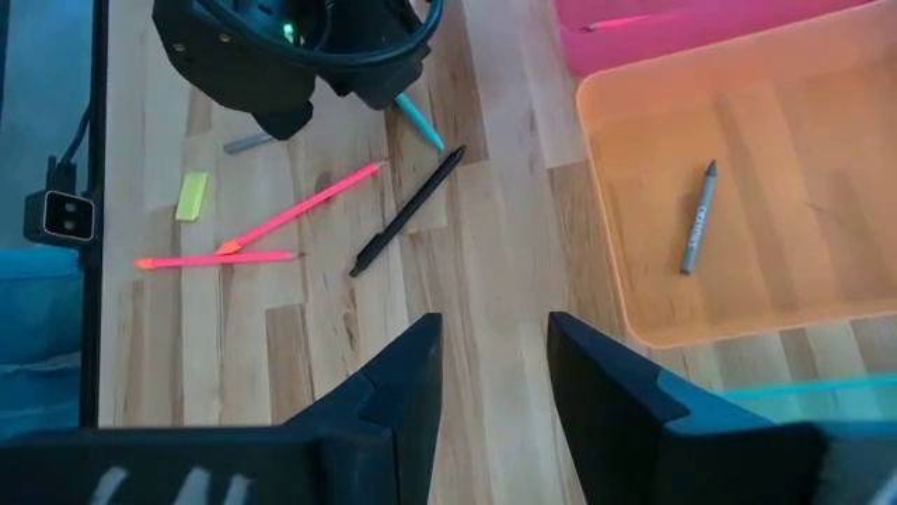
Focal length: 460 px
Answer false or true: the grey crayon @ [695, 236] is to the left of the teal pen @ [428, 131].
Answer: false
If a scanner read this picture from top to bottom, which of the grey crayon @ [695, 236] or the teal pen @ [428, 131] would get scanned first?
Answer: the teal pen
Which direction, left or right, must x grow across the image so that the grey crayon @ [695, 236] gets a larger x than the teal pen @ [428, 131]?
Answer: right
